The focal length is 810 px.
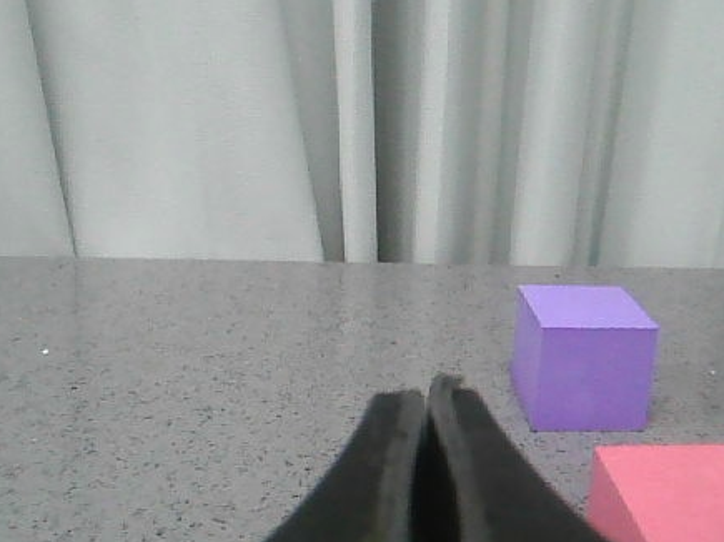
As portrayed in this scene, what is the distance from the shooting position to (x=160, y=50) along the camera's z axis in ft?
2.089

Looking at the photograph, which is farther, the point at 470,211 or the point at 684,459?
the point at 470,211

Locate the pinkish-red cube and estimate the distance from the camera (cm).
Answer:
(706, 536), 25.3 cm

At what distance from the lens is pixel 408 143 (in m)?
0.680

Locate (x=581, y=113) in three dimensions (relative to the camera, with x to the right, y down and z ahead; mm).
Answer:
(179, -128, 651)

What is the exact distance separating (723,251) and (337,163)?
338mm

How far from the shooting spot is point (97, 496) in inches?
14.73

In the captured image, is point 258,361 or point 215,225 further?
point 215,225

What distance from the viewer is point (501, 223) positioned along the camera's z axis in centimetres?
70.3

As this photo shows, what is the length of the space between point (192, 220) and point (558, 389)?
0.367 m

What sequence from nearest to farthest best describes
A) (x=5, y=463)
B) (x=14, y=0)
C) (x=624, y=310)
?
(x=5, y=463) < (x=624, y=310) < (x=14, y=0)

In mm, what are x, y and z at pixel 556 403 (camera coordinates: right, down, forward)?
(102, 69, 421)

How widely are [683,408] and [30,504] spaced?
33.4 cm

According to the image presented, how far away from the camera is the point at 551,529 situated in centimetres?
7.8

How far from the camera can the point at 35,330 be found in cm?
54.3

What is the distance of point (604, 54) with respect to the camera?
0.650m

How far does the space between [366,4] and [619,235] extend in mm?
292

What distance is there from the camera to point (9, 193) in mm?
660
